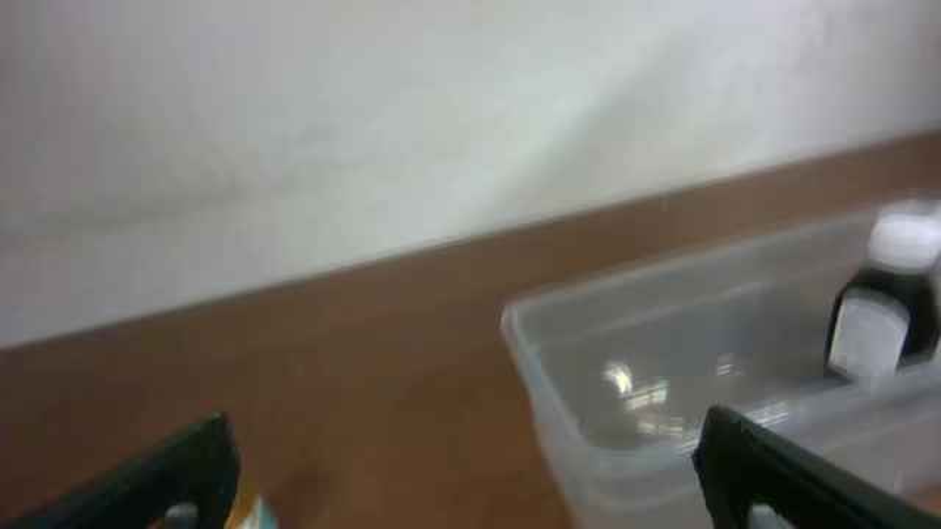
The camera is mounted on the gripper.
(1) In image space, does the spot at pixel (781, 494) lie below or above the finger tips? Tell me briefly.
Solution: The spot at pixel (781, 494) appears below the finger tips in the image.
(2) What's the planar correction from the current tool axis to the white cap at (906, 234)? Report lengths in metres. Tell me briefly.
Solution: Shift 0.244 metres right and 0.029 metres down.
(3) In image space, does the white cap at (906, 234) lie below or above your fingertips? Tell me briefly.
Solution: The white cap at (906, 234) appears above the fingertips in the photo.
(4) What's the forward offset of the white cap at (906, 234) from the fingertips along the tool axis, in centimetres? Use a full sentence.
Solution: Only counting the approach direction, the white cap at (906, 234) is forward of the fingertip plane by 17.6 centimetres.
